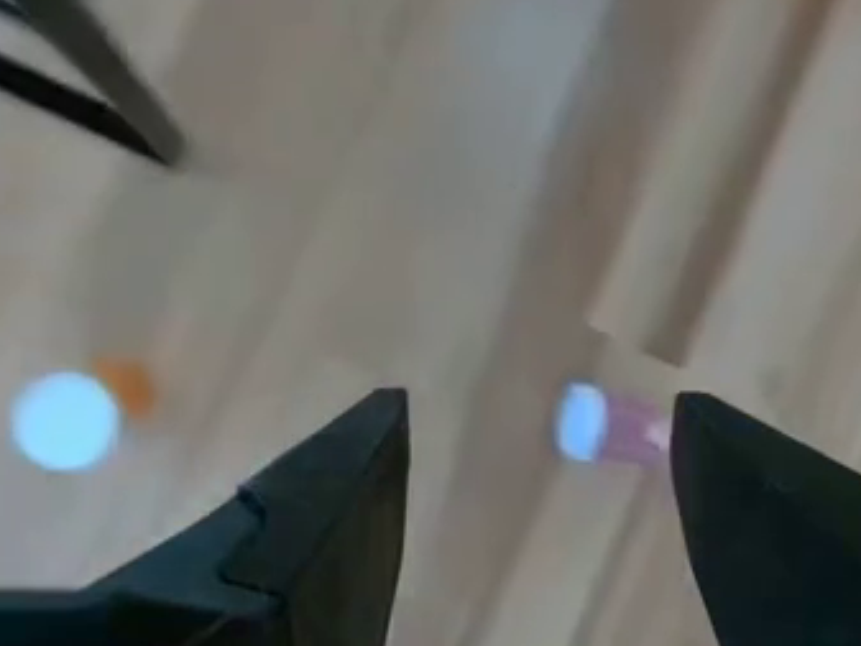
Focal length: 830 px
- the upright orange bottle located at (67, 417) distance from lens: 224mm
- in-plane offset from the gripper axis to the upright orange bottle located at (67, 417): 123mm left and 54mm down
